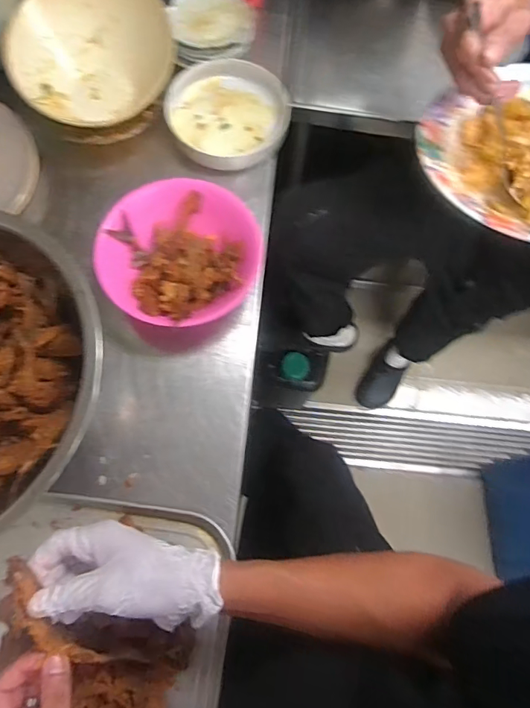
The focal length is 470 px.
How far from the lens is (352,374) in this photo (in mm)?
1443

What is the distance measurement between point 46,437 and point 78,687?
10.75 inches

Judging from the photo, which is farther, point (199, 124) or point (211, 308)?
point (199, 124)

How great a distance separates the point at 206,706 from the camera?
515 millimetres

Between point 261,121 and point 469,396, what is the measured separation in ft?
3.62

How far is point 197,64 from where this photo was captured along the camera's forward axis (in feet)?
2.45

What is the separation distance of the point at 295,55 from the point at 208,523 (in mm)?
785

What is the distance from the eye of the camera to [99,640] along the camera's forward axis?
19.53 inches

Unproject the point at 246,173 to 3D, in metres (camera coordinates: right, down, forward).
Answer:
(-0.030, -0.285, 0.736)

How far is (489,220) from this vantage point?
0.43m

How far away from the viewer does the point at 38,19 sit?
0.70m

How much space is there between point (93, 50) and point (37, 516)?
27.64 inches

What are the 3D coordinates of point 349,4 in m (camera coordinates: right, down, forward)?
(0.168, -0.693, 0.926)

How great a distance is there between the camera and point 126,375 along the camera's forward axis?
25.19 inches

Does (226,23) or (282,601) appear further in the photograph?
(226,23)

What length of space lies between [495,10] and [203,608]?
0.56 meters

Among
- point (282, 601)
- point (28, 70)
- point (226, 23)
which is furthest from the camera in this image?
point (226, 23)

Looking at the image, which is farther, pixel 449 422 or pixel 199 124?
pixel 449 422

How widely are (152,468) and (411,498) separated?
107.8 cm

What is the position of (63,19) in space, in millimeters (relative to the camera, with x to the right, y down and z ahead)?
(-309, -512, 713)

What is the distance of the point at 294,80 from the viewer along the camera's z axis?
2.680 ft

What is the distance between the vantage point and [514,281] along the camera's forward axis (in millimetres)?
791

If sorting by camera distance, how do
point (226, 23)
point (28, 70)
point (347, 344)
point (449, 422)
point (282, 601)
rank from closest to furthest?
point (282, 601) → point (28, 70) → point (226, 23) → point (347, 344) → point (449, 422)
